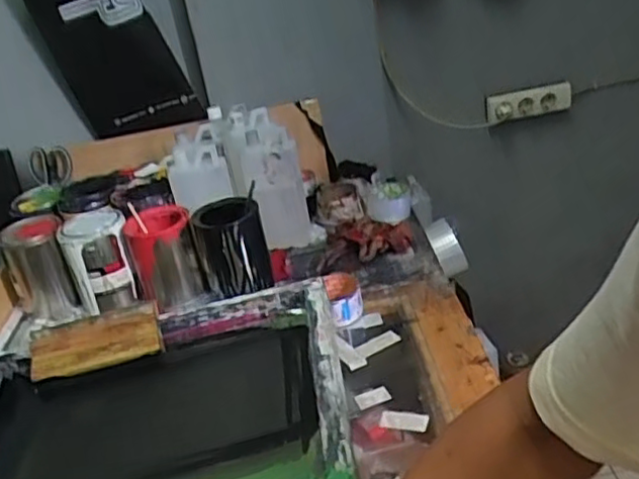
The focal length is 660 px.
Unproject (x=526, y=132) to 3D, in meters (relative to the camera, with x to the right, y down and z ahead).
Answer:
(0.462, -0.239, 1.473)

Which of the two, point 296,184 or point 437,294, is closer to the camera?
point 437,294

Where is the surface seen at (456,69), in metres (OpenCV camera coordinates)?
(0.279, -0.347, 1.341)

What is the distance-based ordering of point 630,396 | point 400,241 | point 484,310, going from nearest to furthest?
point 630,396 → point 400,241 → point 484,310

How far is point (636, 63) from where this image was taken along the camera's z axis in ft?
4.691

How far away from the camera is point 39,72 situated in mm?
1273

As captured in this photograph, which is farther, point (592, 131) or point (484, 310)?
point (484, 310)

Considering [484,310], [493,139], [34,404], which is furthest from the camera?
[484,310]

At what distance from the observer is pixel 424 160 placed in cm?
137.9

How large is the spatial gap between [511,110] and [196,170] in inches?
28.79

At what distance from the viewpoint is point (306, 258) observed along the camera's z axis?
1123 millimetres

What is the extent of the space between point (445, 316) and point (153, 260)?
0.451 metres

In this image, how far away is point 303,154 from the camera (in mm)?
1307

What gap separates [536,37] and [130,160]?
87.6 centimetres

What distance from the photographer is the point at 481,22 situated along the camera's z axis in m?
1.315

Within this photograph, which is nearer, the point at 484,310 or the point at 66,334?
the point at 66,334

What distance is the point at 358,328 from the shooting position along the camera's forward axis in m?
0.935

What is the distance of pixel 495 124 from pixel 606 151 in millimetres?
340

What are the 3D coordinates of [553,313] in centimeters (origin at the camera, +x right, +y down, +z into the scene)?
(62.4, 19.8, 175.7)

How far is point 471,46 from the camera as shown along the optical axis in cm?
133.9

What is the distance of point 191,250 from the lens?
1.026 metres

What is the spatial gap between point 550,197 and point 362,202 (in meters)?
0.629

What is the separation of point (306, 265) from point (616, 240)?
101.0 centimetres
